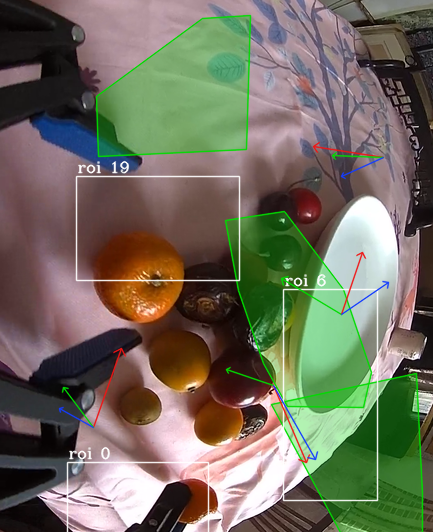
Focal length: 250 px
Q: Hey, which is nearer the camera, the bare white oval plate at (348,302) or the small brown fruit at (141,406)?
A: the small brown fruit
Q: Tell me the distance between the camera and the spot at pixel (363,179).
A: approx. 28.2 centimetres
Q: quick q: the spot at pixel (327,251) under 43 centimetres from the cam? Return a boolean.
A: true
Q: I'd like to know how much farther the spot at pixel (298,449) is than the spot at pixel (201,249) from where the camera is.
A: approx. 12.5 centimetres
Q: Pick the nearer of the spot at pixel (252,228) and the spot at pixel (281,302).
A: the spot at pixel (281,302)
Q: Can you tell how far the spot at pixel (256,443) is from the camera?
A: approx. 22.6 centimetres
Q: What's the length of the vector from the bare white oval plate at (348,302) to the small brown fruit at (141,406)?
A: approx. 25.4 centimetres
